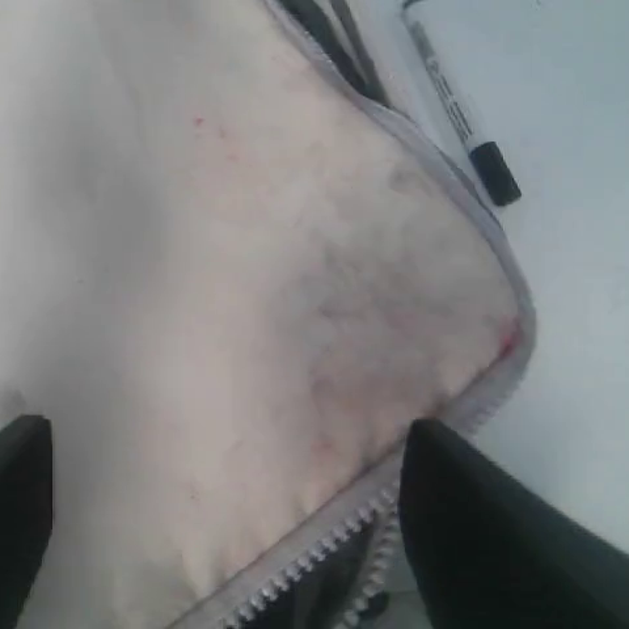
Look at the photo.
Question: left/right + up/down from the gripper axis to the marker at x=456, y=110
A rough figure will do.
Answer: 12 cm to the right; 4 cm up

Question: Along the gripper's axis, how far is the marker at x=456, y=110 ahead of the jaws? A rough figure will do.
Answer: About 24 cm

